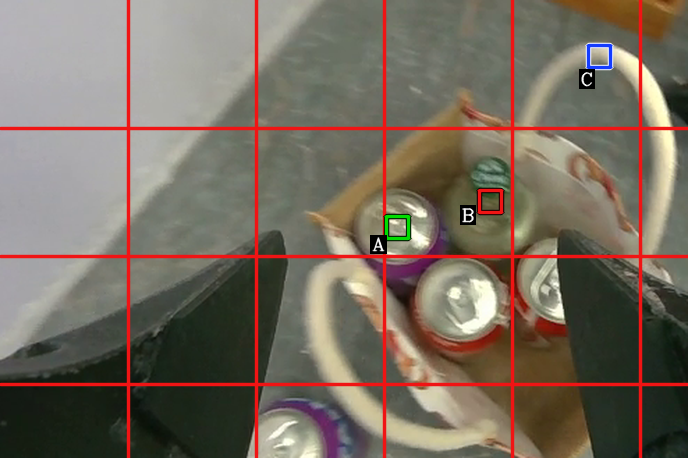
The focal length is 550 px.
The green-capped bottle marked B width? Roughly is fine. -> 6 cm
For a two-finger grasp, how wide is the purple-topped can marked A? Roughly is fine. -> 6 cm
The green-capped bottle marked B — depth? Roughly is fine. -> 33 cm
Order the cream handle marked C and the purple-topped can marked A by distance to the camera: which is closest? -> the cream handle
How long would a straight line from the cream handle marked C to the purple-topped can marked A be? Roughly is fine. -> 18 cm
